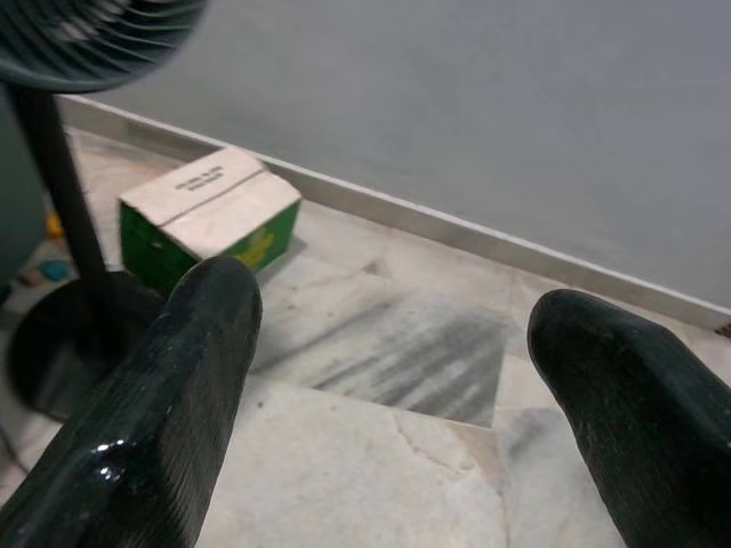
Distance of point (83, 22) from camera < 60 cm?
Answer:
Yes.
Point (573, 81) vs point (626, 521): is the first one farther from the camera?
Answer:
Yes.
I need to know: is point (491, 26) nearer the camera than point (649, 451) is?
Answer:
No.
Length of the straight line joining point (573, 81) and point (659, 508)? Use a full sentence.
Answer:
A string stretched from point (573, 81) to point (659, 508) would measure 97.9 cm.
Distance of point (659, 508) from camera < 4 cm?
Answer:
No.
How far away does point (137, 128) sit from the point where this was shot? Use a full sentence.
Answer:
From where the picture was taken, point (137, 128) is about 104.4 cm away.
what is distance between point (83, 22) and point (491, 26)
Use a full sentence.
Answer:
The 3D distance between point (83, 22) and point (491, 26) comes to 72.1 cm.
